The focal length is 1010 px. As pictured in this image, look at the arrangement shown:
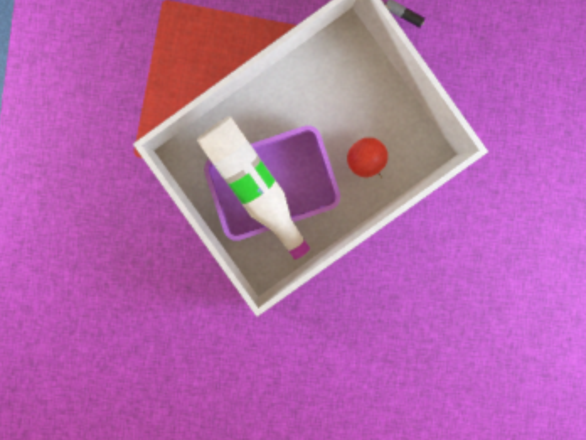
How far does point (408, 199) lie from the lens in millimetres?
1454

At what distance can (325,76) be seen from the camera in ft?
5.215

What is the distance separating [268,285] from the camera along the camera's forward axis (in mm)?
1595

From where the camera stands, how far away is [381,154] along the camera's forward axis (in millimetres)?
1538

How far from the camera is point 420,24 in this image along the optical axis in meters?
1.581

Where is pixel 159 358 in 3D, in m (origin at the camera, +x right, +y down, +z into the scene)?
(-0.214, 0.220, 1.597)

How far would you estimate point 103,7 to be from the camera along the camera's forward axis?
5.183 feet

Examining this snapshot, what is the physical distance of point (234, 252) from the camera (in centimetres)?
159.2

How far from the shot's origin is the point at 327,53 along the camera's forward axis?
5.213ft

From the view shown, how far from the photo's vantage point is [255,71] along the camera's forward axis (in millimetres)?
1514

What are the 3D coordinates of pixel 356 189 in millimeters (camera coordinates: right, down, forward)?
(99, -48, 1596)

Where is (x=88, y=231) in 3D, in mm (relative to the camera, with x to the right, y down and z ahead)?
(-325, 19, 1588)
